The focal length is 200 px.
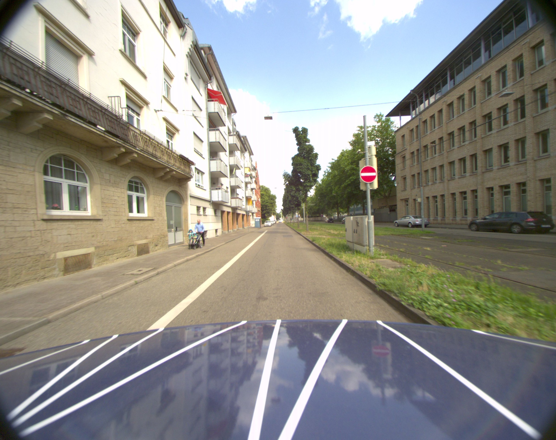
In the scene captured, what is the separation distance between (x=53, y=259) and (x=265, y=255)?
22.6 feet

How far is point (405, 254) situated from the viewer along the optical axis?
25.6 feet

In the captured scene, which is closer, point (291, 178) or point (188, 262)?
point (188, 262)

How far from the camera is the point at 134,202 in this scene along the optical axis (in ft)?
30.4

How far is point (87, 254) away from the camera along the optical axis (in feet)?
21.7

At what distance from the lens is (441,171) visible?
23553mm

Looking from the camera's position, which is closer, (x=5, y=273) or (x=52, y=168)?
(x=5, y=273)

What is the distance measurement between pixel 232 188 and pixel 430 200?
26652mm

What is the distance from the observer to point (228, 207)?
2500cm

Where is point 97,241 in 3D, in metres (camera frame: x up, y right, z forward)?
(-0.69, -6.54, 7.05)

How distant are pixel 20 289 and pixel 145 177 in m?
6.19

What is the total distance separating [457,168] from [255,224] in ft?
130

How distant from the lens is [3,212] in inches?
185

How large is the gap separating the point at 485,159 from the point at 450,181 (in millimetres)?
3857

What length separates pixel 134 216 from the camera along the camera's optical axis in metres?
9.21

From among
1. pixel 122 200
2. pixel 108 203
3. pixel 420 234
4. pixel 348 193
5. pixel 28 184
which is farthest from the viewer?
pixel 348 193

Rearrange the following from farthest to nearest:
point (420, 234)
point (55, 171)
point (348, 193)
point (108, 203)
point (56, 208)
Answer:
point (348, 193) → point (420, 234) → point (108, 203) → point (56, 208) → point (55, 171)

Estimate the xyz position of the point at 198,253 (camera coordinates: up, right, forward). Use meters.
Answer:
(-1.70, -4.46, 10.73)

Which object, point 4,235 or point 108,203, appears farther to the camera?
point 108,203

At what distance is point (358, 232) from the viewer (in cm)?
749

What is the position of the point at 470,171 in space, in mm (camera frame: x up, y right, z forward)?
(5160, 19510, 19882)

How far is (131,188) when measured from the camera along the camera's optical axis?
981cm

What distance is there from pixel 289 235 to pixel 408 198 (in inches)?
838
